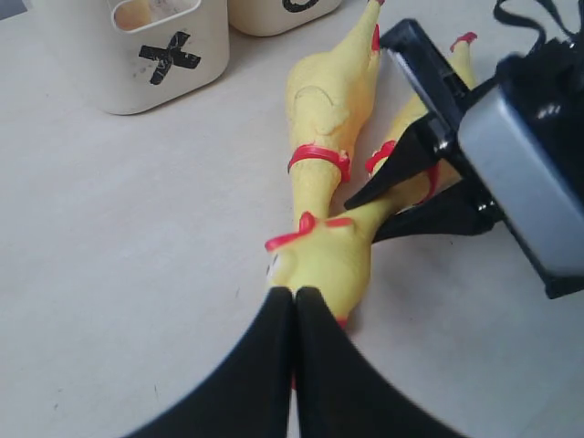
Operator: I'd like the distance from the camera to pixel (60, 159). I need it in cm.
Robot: around 41.7 centimeters
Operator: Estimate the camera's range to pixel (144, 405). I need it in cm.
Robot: around 29.3 centimeters
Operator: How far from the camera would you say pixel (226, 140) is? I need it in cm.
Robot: around 43.3 centimeters
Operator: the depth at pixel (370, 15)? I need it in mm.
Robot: around 410 millimeters
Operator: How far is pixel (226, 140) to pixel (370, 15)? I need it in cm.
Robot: around 17.5 centimeters
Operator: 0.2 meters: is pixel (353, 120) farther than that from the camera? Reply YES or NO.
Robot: YES
